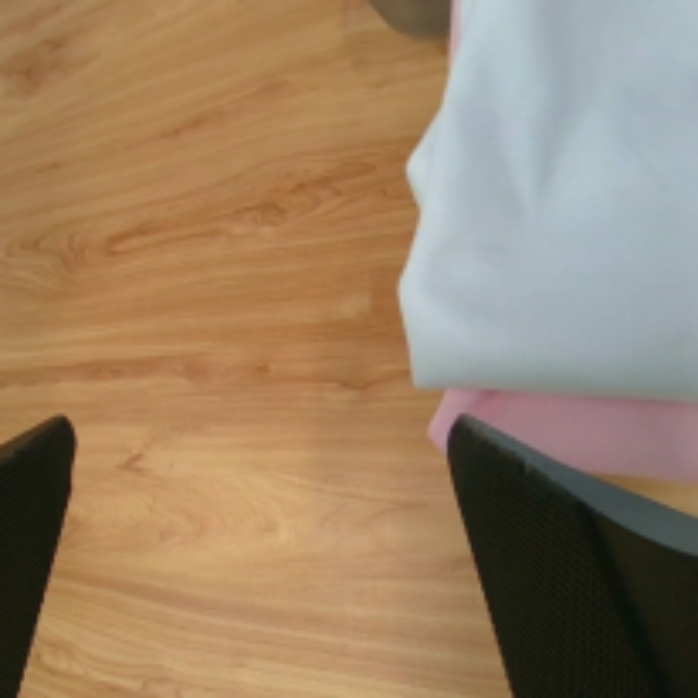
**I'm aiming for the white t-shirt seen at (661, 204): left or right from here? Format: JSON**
{"result": "right"}

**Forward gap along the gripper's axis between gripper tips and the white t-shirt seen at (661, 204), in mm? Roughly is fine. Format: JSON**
{"result_mm": 82}

